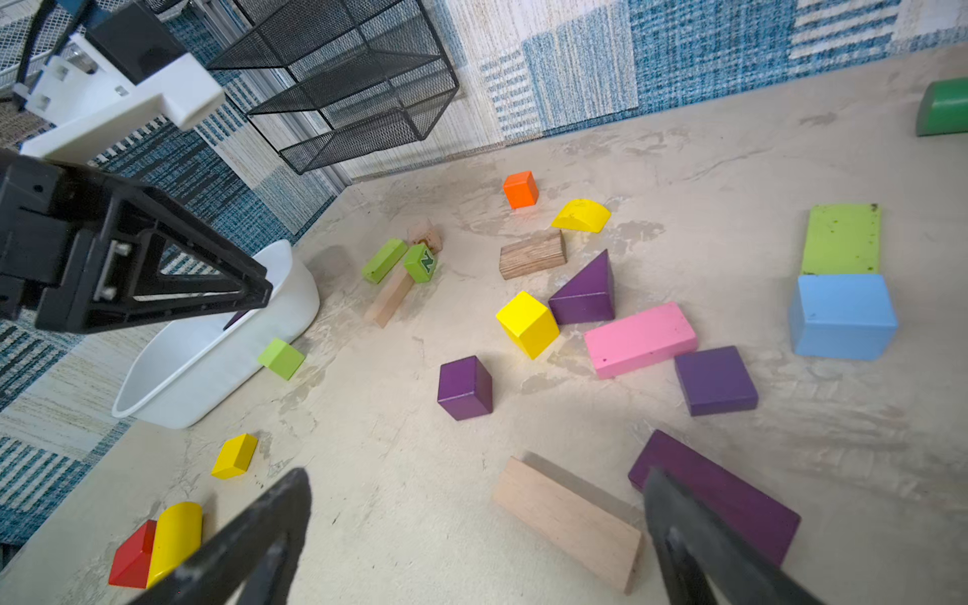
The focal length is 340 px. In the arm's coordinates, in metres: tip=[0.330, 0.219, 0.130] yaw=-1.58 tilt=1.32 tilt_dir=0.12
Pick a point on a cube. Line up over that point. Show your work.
Cube: pixel (465, 391)
Going straight down, the gripper lands at: (581, 581)
Offset right in the image ~ -0.051 m
Offset up in the image ~ 0.094 m
Image right, in the arm's axes = (cos(yaw), sin(yaw)) = (cos(-1.58), sin(-1.58)) = (-0.009, -1.000)
Image up, in the arm's axes = (-sin(yaw), cos(yaw)) = (1.000, -0.009)
Move = offset right * image right + offset up * image up = -0.051 * (-0.009, -1.000) + 0.094 * (1.000, -0.009) = (0.094, 0.050) m
Target = tip + move = (0.330, 0.219) + (0.094, 0.050) = (0.424, 0.269) m
Length of the move = sqrt(0.094**2 + 0.050**2) = 0.106 m
Lined up already (within 0.02 m)? 0.106 >= 0.02, so no
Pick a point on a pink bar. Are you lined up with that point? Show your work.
Pink bar: pixel (650, 337)
Going straight down, the gripper lands at: (581, 581)
Offset right in the image ~ 0.070 m
Offset up in the image ~ 0.107 m
Image right, in the arm's axes = (cos(yaw), sin(yaw)) = (cos(-1.58), sin(-1.58)) = (-0.009, -1.000)
Image up, in the arm's axes = (-sin(yaw), cos(yaw)) = (1.000, -0.009)
Move = offset right * image right + offset up * image up = 0.070 * (-0.009, -1.000) + 0.107 * (1.000, -0.009) = (0.106, -0.071) m
Target = tip + move = (0.330, 0.219) + (0.106, -0.071) = (0.436, 0.148) m
Length of the move = sqrt(0.106**2 + (-0.071)**2) = 0.128 m
Lined up (within 0.02 m)? 0.128 >= 0.02, so no
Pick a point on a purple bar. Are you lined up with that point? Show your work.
Purple bar: pixel (714, 376)
Going straight down, the gripper lands at: (581, 581)
Offset right in the image ~ 0.091 m
Offset up in the image ~ 0.074 m
Image right, in the arm's axes = (cos(yaw), sin(yaw)) = (cos(-1.58), sin(-1.58)) = (-0.009, -1.000)
Image up, in the arm's axes = (-sin(yaw), cos(yaw)) = (1.000, -0.009)
Move = offset right * image right + offset up * image up = 0.091 * (-0.009, -1.000) + 0.074 * (1.000, -0.009) = (0.073, -0.092) m
Target = tip + move = (0.330, 0.219) + (0.073, -0.092) = (0.403, 0.127) m
Length of the move = sqrt(0.073**2 + (-0.092)**2) = 0.117 m
Lined up (within 0.02 m)? 0.117 >= 0.02, so no
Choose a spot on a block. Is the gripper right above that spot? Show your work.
Block: pixel (842, 309)
Going straight down, the gripper lands at: (581, 581)
Offset right in the image ~ 0.149 m
Offset up in the image ~ 0.082 m
Image right, in the arm's axes = (cos(yaw), sin(yaw)) = (cos(-1.58), sin(-1.58)) = (-0.009, -1.000)
Image up, in the arm's axes = (-sin(yaw), cos(yaw)) = (1.000, -0.009)
Move = offset right * image right + offset up * image up = 0.149 * (-0.009, -1.000) + 0.082 * (1.000, -0.009) = (0.081, -0.150) m
Target = tip + move = (0.330, 0.219) + (0.081, -0.150) = (0.411, 0.069) m
Length of the move = sqrt(0.081**2 + (-0.150)**2) = 0.170 m
Lined up (within 0.02 m)? 0.170 >= 0.02, so no
